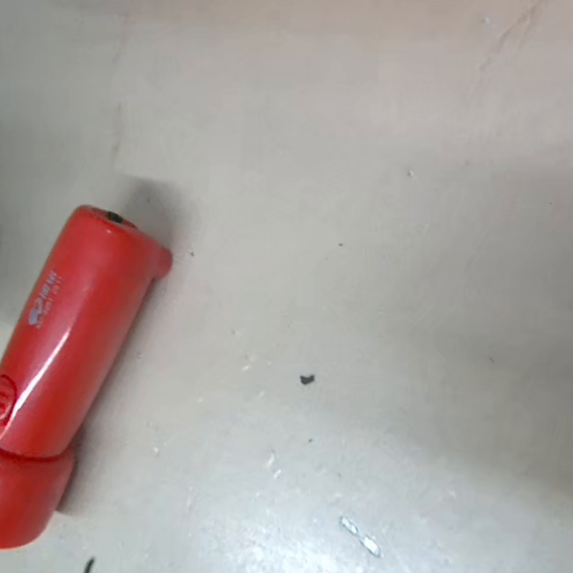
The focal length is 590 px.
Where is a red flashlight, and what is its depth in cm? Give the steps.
Pixel: (7, 462)
Endpoints: (1, 359), (91, 404)
Size in pixels = √((91 - 1)² + (404 - 359)²) = 101 px
Actual size ≈ 3.6 cm
Distance = focal length · actual size / size in pixels = 590 · 3.6 / 101 = 21.0 cm
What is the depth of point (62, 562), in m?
0.25
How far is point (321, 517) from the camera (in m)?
0.21
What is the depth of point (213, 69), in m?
0.24
